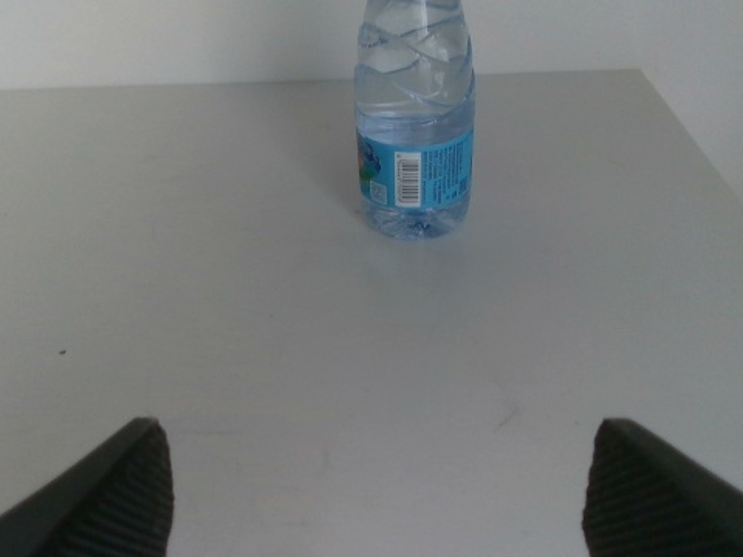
Identify whether the bottle @ (417, 140) is left or right of the gripper in the image. Tell me briefly. Answer: I'm going with right.
Please report the up or down distance, in the wrist camera image, between the gripper's pointing line and the bottle @ (417, 140). Tell me briefly. Answer: I'd say 1.4cm up.
Is the bottle @ (417, 140) still farther away than 58cm along the line the tool tip is pointing? (Y/N) Answer: N
